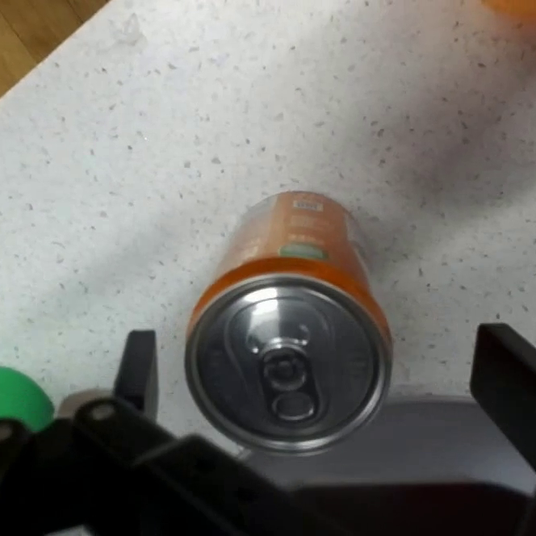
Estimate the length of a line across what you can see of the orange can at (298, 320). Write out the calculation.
Actual span ≈ 5.1 cm
Endpoints: (186, 349), (375, 301)
Apparent span = √((375 - 186)² + (349 - 301)²) = 195 px
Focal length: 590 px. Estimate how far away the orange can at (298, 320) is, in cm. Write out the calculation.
Depth = focal length · actual span / apparent span = 590 · 5.1 / 195 = 15.4 cm
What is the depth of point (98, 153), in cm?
24.8
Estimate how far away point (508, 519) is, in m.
0.088
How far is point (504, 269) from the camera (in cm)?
23.7
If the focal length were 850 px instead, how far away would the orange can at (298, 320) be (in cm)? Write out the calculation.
Depth = focal length · actual span / apparent span = 850 · 5.1 / 195 = 22.2 cm
